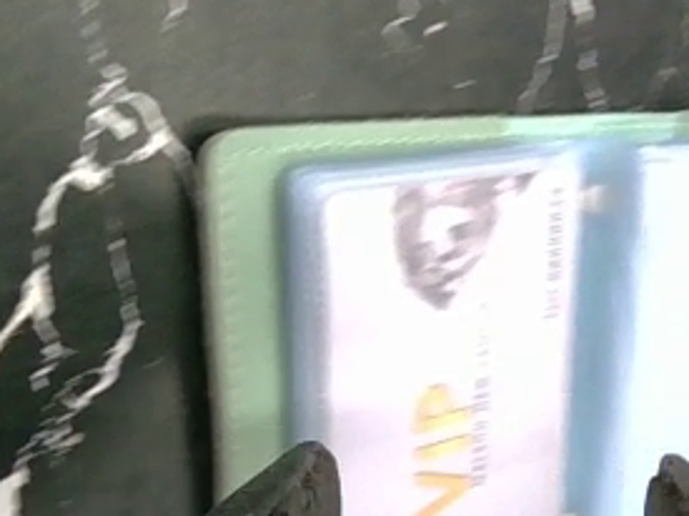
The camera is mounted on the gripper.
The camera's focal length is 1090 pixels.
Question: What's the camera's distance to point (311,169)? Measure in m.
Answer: 0.173 m

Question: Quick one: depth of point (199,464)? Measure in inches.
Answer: 7.2 in

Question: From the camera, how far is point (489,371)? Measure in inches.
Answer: 7.7 in

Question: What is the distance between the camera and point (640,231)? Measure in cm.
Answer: 20.9 cm

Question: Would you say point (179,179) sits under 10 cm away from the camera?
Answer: no

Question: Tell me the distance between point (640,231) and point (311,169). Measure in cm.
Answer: 7.3 cm

